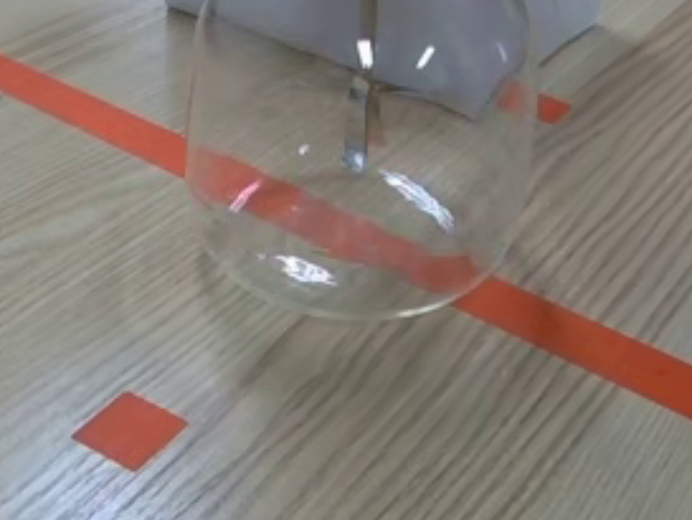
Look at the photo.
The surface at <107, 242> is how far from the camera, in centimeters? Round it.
29
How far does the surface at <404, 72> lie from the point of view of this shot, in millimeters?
224
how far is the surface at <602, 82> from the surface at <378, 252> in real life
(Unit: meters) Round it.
0.20
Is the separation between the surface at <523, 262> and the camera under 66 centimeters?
Yes
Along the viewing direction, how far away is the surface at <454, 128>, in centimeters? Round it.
23
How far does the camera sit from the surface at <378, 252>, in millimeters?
240
